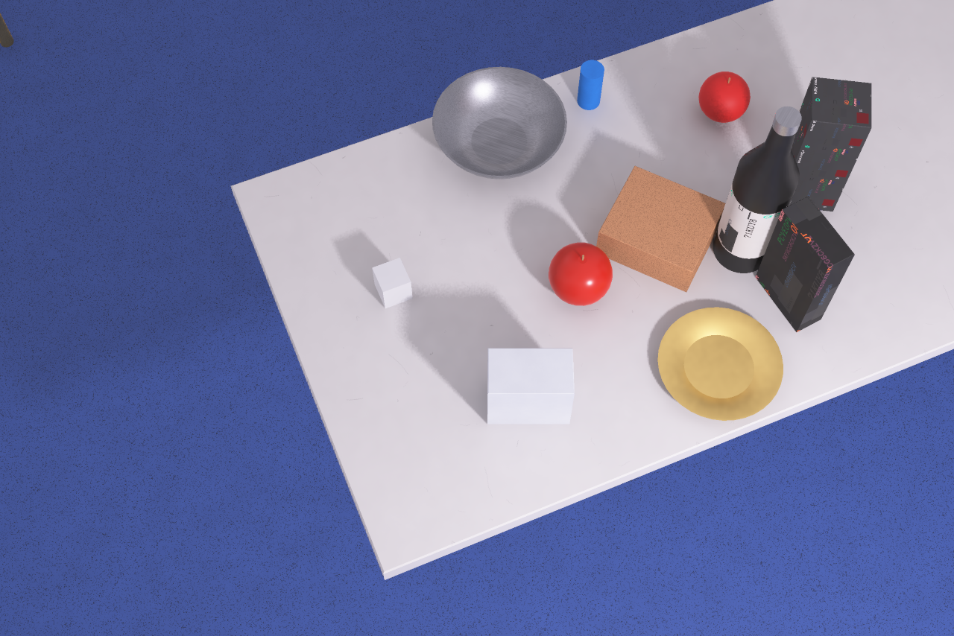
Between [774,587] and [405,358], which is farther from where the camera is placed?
[774,587]

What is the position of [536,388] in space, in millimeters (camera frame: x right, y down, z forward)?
(71, 84, 1547)

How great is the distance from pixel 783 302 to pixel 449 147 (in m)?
0.50

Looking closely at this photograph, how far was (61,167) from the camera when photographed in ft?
8.51

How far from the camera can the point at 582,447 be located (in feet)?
5.30

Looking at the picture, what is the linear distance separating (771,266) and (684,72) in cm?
36.9

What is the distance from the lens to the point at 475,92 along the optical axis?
1832 millimetres

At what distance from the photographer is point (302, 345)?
1.68m

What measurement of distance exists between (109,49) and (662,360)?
160.3cm

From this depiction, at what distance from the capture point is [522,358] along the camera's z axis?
1.56 m

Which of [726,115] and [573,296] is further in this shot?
[726,115]

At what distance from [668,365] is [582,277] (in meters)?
0.16

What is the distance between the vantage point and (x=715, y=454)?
2313mm

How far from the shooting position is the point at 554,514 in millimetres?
2263

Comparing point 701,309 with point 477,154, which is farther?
point 477,154

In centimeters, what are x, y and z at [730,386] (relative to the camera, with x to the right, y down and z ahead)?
(32.3, 8.7, 164.9)

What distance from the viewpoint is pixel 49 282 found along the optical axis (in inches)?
97.45
